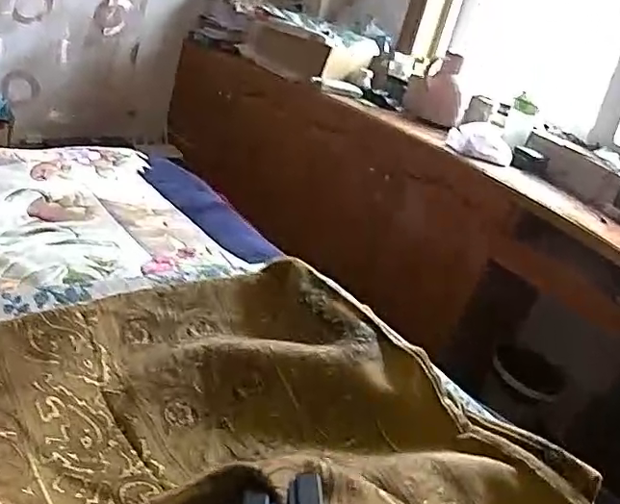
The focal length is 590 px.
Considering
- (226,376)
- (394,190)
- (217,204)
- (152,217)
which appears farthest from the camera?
(394,190)

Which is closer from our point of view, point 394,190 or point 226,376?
point 226,376

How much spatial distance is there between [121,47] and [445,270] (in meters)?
1.413

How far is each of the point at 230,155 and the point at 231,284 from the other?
1724mm

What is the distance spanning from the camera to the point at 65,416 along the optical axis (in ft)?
0.897

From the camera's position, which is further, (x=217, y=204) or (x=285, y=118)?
(x=285, y=118)

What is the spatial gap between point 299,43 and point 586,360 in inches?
49.89

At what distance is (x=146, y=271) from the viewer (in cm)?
100.4

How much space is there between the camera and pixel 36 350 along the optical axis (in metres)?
0.300

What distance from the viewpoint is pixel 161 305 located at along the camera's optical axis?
14.36 inches

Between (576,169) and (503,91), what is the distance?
41.7 centimetres

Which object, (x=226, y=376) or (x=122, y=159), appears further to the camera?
(x=122, y=159)

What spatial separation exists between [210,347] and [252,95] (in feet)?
5.685

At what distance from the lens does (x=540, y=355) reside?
1504 millimetres

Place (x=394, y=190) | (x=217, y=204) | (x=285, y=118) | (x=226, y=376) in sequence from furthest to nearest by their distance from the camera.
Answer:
(x=285, y=118) → (x=394, y=190) → (x=217, y=204) → (x=226, y=376)

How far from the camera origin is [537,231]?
134.8 centimetres

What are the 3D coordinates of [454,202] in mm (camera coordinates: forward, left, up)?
(1481, -365, 131)

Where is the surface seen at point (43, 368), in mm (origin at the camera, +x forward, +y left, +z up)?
(291, 142, -59)

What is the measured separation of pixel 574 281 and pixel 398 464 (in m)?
1.158

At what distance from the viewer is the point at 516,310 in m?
1.568

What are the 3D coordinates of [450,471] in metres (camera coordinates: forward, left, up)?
(0.288, -0.074, -0.112)

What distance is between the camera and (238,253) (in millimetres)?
1183

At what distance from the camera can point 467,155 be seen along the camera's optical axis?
1513mm
